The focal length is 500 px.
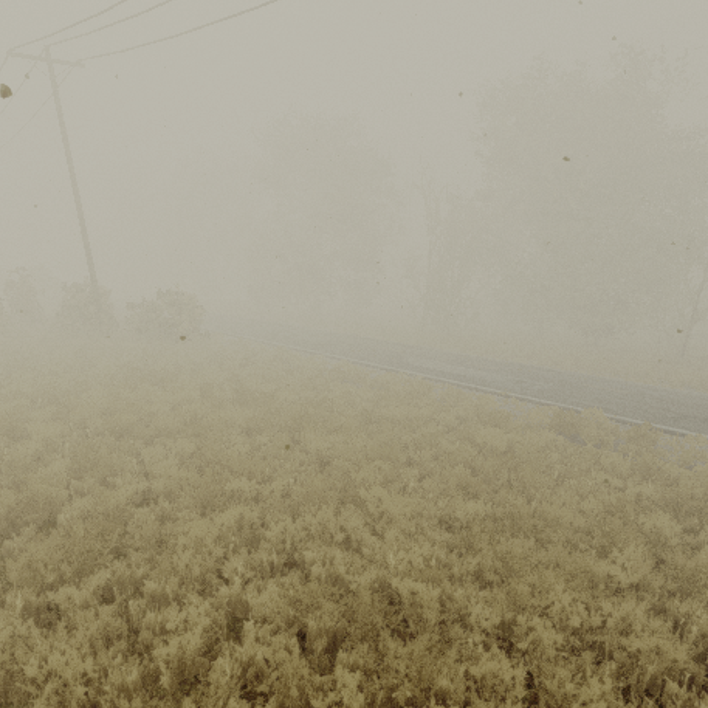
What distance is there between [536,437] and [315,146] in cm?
3414

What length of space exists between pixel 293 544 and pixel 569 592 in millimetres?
3399

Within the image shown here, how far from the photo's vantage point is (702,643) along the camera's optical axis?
17.3 ft

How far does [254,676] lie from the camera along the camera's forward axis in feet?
14.4

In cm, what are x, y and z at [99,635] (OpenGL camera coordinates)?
(-240, -267, -439)

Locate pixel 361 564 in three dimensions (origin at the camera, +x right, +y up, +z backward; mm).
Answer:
(89, -2697, -6170)

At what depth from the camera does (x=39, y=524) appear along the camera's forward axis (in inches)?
268

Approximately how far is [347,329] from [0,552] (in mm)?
29697

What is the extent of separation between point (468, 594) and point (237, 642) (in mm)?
2691

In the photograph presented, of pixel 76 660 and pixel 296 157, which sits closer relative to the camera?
pixel 76 660

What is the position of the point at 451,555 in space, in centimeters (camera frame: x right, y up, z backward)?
(125, -262, -634)

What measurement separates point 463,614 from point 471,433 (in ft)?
19.5

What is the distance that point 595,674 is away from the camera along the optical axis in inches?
180

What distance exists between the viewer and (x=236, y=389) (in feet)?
46.0

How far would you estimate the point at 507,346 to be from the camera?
2972 centimetres

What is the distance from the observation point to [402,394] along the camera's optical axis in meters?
15.5

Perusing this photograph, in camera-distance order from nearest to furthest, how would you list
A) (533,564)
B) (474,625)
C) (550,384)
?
(474,625) → (533,564) → (550,384)

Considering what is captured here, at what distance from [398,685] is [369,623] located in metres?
0.75

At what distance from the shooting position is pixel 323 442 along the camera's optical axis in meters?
10.3

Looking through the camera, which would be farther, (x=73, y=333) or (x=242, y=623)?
(x=73, y=333)

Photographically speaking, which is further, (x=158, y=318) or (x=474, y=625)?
(x=158, y=318)

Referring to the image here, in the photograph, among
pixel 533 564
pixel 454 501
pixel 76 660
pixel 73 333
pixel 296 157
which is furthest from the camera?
pixel 296 157
